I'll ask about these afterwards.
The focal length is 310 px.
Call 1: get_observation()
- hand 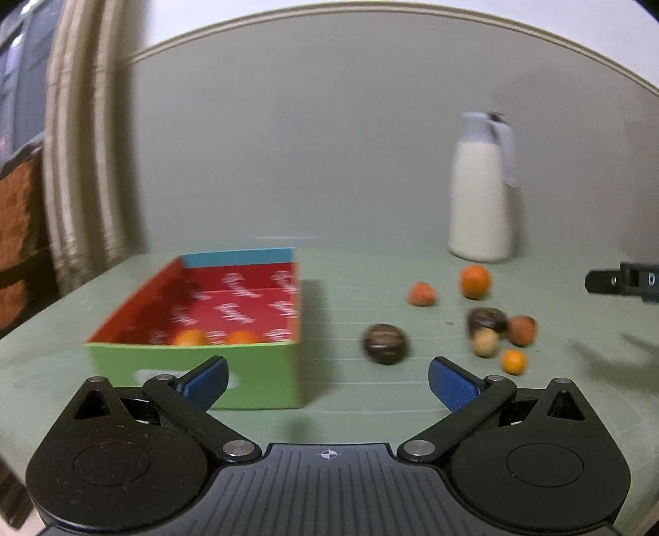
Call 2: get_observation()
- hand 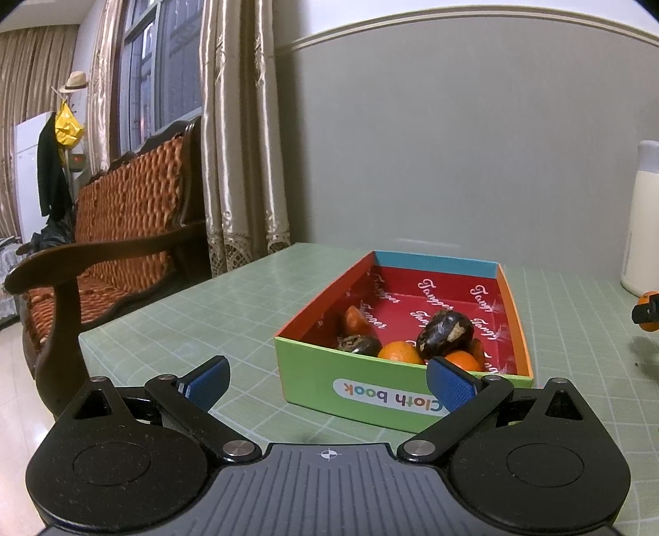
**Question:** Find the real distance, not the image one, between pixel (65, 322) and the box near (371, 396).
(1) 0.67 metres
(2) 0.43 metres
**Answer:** 1

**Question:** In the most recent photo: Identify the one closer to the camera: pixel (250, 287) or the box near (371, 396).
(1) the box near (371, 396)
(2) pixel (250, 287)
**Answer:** 1

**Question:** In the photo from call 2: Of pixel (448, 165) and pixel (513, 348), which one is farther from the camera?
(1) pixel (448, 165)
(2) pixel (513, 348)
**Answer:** 1

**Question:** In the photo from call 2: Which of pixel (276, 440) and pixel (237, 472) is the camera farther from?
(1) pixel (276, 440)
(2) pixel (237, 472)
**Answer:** 1

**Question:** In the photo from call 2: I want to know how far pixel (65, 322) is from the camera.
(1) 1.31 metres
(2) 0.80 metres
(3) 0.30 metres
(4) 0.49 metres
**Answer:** 4

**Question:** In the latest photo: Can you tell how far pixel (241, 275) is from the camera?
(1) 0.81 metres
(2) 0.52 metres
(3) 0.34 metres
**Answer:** 2

